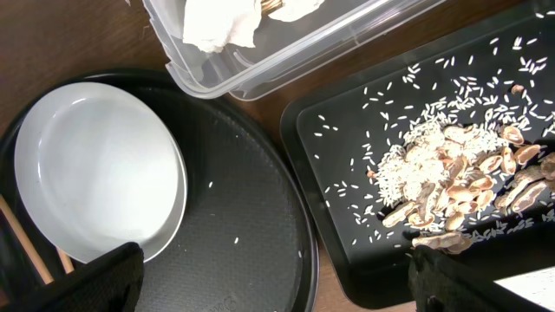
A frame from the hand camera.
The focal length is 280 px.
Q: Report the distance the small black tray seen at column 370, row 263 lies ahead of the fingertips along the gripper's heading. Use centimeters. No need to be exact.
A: 13 centimeters.
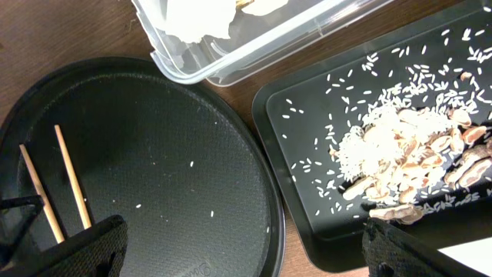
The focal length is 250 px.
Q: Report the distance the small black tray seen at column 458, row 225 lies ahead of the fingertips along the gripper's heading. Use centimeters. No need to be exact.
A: 11 centimeters.
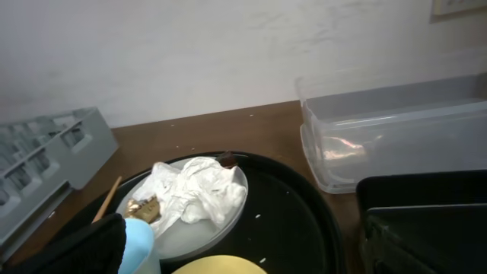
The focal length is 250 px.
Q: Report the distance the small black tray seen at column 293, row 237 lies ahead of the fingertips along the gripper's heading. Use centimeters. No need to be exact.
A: 13 centimeters.
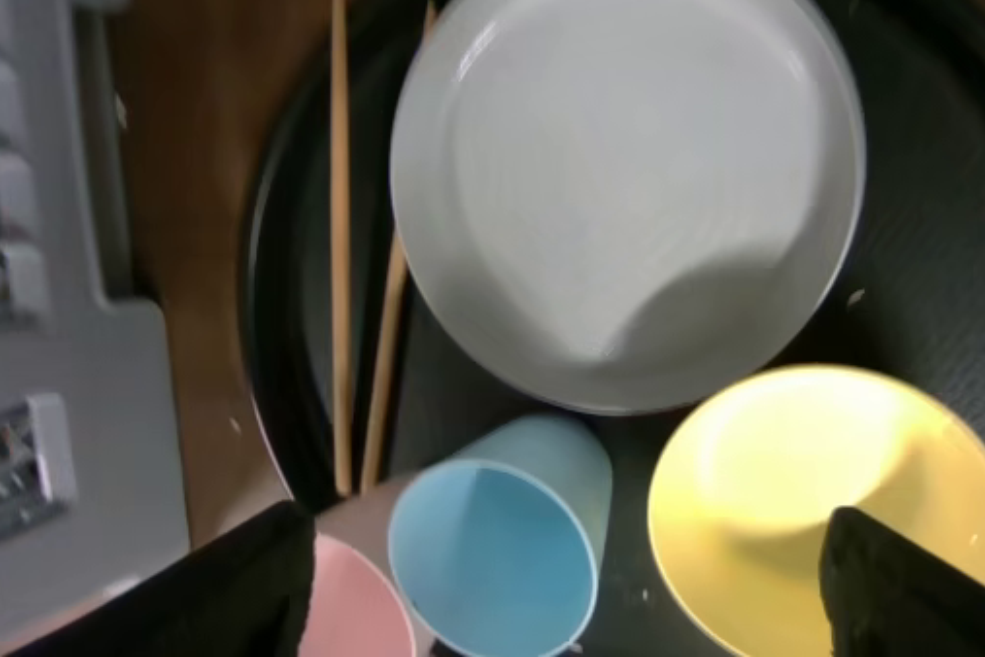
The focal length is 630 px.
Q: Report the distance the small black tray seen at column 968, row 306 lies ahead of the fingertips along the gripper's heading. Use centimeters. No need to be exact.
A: 15 centimeters.
